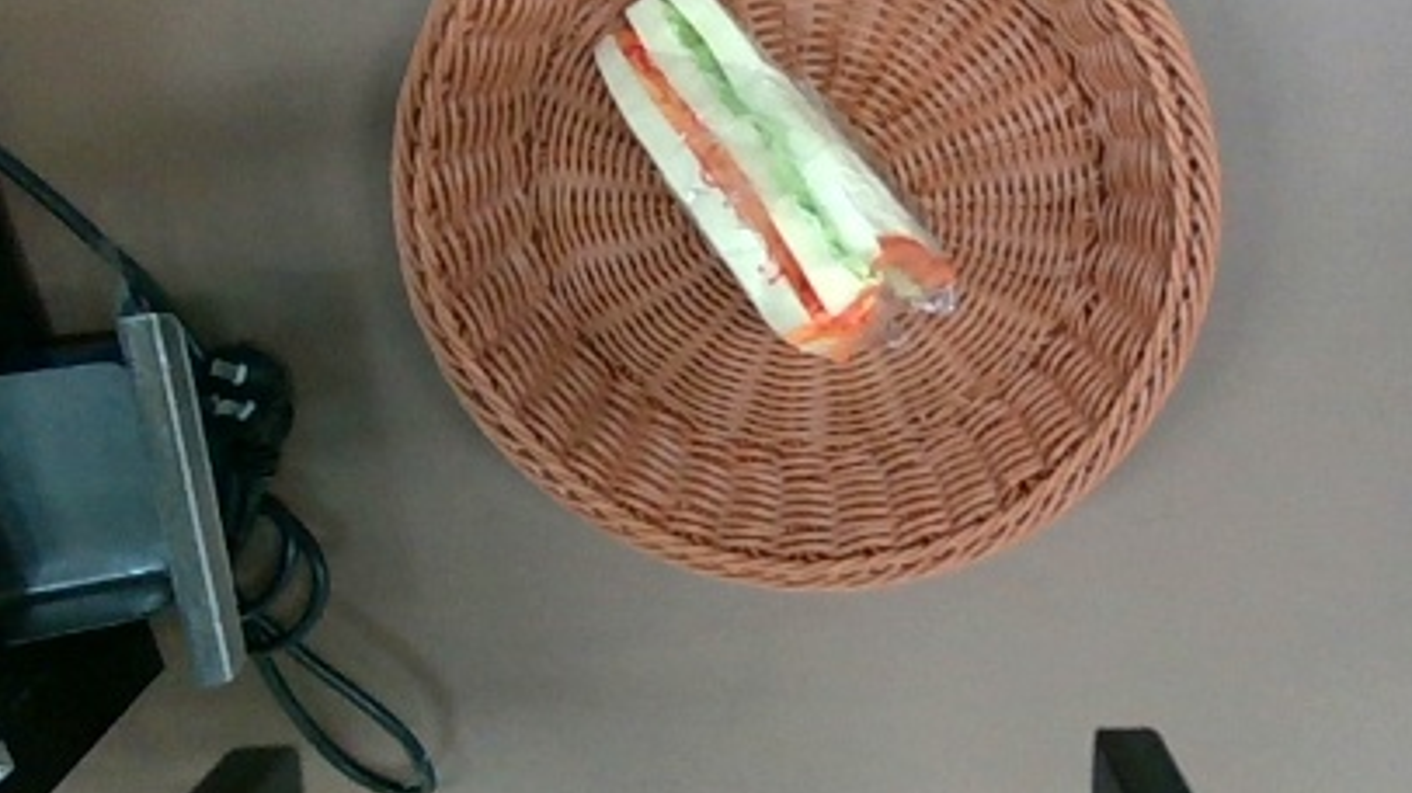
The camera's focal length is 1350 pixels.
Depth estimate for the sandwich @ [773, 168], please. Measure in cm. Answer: 43.0 cm
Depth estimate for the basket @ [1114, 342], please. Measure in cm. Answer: 50.9 cm
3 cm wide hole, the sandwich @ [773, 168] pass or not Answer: No
